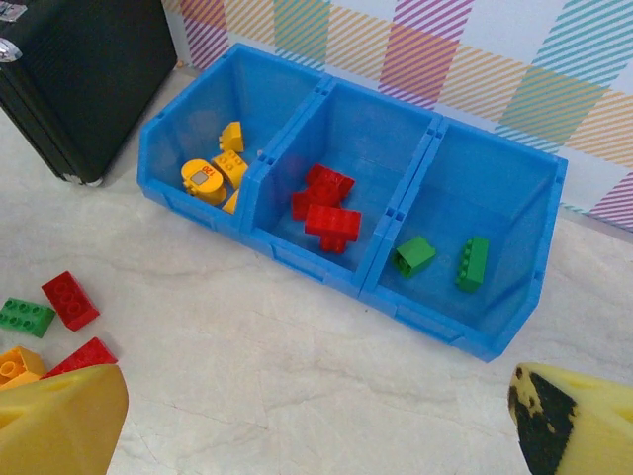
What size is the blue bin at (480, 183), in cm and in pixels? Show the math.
Physical size ~ 24.7 cm
Edge pixels: (431, 334), (518, 143)
Apparent size = sqrt((518 - 431)**2 + (334 - 143)**2) = 210 px
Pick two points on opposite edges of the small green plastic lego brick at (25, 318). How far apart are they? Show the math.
Physical size ~ 3.1 cm
Edge pixels: (22, 331), (29, 303)
Apparent size = sqrt((29 - 22)**2 + (331 - 303)**2) = 29 px
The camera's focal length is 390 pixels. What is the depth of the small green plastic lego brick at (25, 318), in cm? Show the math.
Depth = focal length * physical size / apparent size = 390 * 3.1 / 29 = 41.7 cm
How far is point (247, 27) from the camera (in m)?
0.594
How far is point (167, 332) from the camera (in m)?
0.437
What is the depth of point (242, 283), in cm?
47.3
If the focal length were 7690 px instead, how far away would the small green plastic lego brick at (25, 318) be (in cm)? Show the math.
Depth = focal length * physical size / apparent size = 7690 * 3.1 / 29 = 822.0 cm
